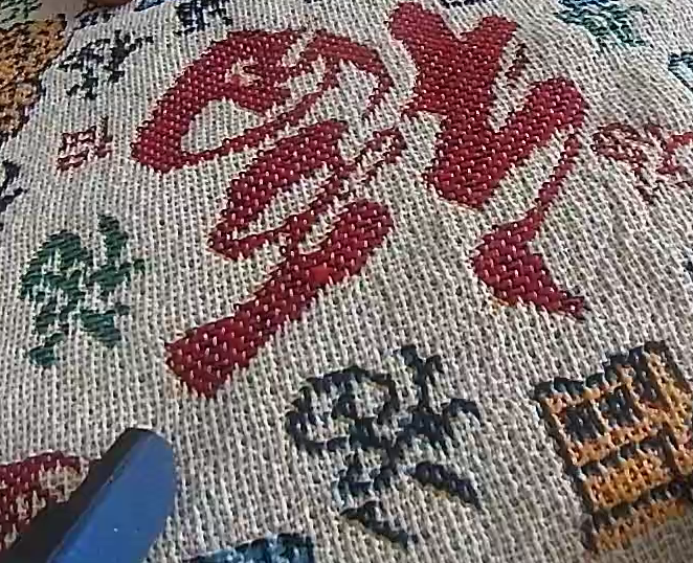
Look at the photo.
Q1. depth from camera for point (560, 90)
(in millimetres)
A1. 161 millimetres or so.

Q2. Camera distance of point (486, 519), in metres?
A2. It's 0.105 metres away.

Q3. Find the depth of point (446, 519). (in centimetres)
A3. That's 10.6 centimetres.

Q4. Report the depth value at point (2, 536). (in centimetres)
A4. Point (2, 536) sits about 11.4 centimetres away.

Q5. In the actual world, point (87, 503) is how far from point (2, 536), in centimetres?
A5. Roughly 4.9 centimetres in a straight line.

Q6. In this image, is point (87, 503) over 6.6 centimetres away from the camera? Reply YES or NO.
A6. YES

